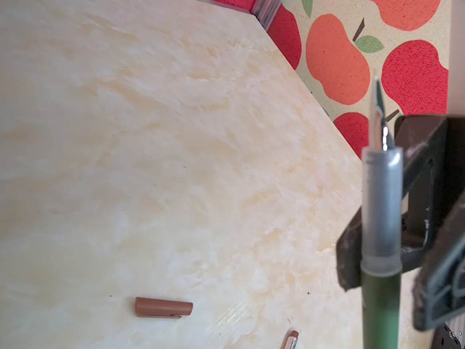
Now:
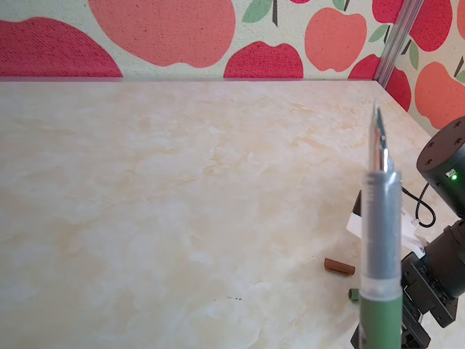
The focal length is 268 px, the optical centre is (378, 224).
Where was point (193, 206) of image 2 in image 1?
out of view
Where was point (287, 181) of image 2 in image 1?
[65, 159]
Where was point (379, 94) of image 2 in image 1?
[258, 36]
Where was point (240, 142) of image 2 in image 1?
out of view
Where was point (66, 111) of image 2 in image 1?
out of view
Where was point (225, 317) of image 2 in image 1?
out of view
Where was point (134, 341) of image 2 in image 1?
out of view
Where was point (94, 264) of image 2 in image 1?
out of view
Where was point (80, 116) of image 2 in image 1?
out of view
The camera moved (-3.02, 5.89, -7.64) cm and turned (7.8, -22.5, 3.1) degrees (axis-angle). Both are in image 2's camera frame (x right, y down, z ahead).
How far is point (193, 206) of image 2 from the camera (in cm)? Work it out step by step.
Match in image 1: out of view, so can't triangulate
Estimated depth: about 32.6 cm
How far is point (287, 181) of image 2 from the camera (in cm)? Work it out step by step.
Match in image 1: (65, 159)
Lens distortion: small
Corrected for the turn = (65, 159) rotated by (-7.8, 22.5, -3.1) degrees = (243, 219)
Shift in x = 243 - 287 = -44 px
Pixels from centre = 243 - 378 = -135 px
Depth = (focal length * move right - pixels from centre * move ahead) / shift = (268 * (-3.02) - (-135) * (-7.64)) / (-44) = (-809.36 - 1031.4) / (-44) = -1840.76 / (-44) = 41.8 cm
